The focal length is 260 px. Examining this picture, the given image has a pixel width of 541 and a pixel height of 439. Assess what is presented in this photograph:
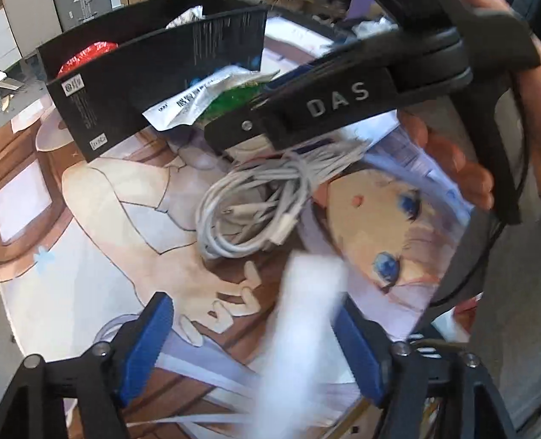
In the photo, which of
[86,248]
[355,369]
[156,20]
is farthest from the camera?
[156,20]

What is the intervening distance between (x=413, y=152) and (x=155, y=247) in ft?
0.72

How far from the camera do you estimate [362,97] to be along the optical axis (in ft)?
0.23

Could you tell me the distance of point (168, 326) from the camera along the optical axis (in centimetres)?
10.2

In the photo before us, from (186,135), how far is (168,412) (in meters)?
0.18

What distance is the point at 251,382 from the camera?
110mm

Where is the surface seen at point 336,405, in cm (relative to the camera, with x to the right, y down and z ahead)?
(3.6, 9.5, 10.8)

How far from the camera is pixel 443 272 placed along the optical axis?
15.4cm

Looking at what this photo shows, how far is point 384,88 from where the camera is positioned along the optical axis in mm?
66

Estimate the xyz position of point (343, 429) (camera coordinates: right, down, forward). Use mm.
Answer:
(41, 109, 101)

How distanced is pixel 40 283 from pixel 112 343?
3.67 inches

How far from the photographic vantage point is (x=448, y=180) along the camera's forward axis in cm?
19.9

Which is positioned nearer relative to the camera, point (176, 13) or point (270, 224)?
point (270, 224)

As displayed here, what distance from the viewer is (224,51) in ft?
0.58

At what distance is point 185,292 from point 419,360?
0.364ft

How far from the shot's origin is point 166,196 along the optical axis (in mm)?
151

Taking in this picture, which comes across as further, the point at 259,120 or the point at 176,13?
the point at 176,13

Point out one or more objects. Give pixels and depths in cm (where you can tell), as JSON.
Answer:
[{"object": "blurred white strip", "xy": [303, 327]}, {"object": "printed anime-style mat", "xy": [90, 216], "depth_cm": 13.6}]
